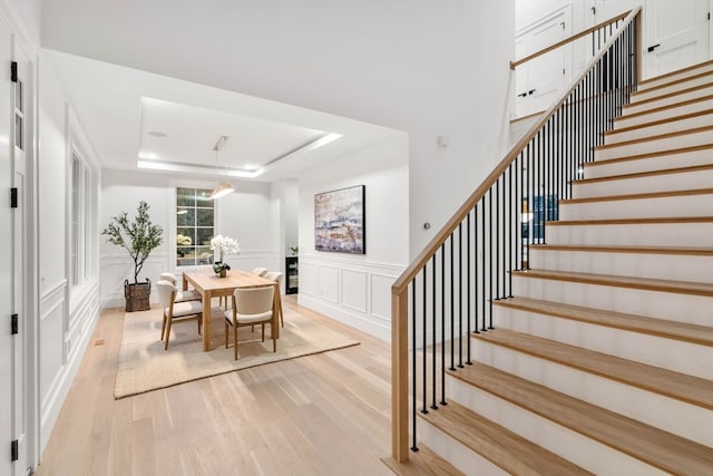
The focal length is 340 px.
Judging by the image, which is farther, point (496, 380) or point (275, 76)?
point (275, 76)

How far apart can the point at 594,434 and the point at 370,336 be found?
3027 millimetres

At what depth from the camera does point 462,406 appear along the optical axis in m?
2.05

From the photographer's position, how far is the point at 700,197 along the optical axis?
2158 mm

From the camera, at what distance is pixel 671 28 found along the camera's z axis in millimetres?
4246

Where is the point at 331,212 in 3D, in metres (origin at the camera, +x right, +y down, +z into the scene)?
(-0.39, -0.40, 5.18)

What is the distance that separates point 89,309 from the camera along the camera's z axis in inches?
170

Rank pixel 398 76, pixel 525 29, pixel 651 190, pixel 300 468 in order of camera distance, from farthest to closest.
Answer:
pixel 525 29
pixel 398 76
pixel 651 190
pixel 300 468

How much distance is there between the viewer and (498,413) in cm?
185

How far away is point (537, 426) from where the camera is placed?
167cm

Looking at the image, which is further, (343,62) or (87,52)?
(343,62)

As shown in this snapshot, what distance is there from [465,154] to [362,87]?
1654 millimetres

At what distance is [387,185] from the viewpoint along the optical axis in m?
4.16

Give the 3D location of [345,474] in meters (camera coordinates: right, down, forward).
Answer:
(-0.06, 1.32, 1.88)

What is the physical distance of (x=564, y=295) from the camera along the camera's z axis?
7.41 ft

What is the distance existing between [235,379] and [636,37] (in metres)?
5.60

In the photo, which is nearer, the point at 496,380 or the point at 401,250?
the point at 496,380

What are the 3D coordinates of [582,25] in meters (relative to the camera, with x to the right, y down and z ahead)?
(3.49, -3.29, 5.19)

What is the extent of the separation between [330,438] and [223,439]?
0.70m

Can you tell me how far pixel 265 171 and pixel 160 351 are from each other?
3.73 metres

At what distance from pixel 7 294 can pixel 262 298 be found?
2.09m

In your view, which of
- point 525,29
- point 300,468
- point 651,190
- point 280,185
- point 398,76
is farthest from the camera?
point 280,185

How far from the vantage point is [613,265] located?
2254 mm
